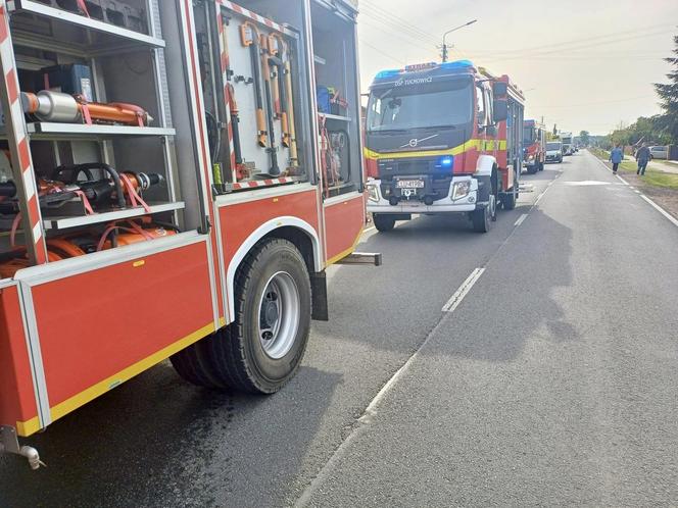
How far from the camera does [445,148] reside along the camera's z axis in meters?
9.74

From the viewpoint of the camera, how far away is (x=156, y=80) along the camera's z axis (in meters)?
2.86

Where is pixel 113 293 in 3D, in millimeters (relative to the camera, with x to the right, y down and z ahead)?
(-1014, 177, 2402)

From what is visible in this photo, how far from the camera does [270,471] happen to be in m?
2.92

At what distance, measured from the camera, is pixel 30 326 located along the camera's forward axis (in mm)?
2016

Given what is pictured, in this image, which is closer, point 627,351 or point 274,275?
point 274,275

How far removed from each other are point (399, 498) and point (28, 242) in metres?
2.08

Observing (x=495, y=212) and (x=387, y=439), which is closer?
(x=387, y=439)

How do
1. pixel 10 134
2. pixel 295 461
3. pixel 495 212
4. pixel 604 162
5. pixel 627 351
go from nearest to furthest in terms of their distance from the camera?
pixel 10 134 → pixel 295 461 → pixel 627 351 → pixel 495 212 → pixel 604 162

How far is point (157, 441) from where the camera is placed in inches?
128

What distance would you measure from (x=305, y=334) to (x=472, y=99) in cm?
692

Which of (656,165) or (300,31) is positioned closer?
(300,31)

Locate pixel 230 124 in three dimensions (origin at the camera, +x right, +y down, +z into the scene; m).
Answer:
(-0.71, -0.84, 3.46)

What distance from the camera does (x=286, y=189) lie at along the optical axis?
12.6ft

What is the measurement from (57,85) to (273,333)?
219 cm

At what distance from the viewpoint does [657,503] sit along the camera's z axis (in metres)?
2.60

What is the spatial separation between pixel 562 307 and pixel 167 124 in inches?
179

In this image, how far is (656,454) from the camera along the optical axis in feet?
9.85

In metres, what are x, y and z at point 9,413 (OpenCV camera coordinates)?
(-1.27, 0.62, 2.05)

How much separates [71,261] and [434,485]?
81.5 inches

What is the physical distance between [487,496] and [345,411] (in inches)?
44.7

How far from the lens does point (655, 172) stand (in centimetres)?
2994

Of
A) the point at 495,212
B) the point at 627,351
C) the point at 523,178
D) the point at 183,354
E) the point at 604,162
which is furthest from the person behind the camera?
the point at 604,162
